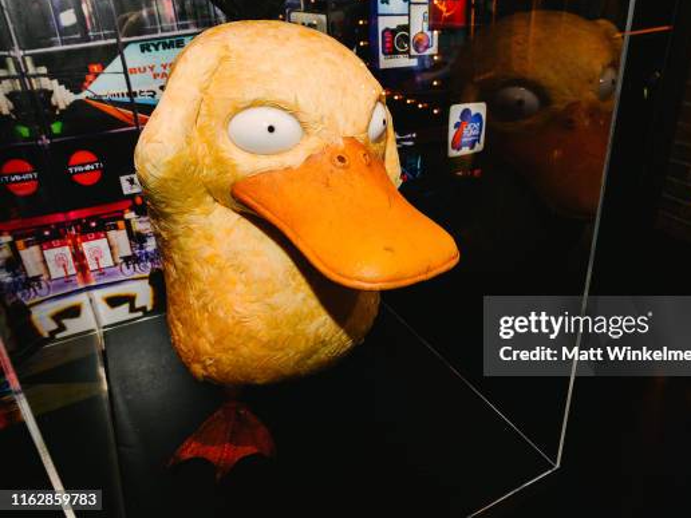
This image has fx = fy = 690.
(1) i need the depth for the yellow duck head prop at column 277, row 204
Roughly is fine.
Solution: ~80 cm
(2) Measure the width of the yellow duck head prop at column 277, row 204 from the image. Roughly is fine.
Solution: ~35 cm
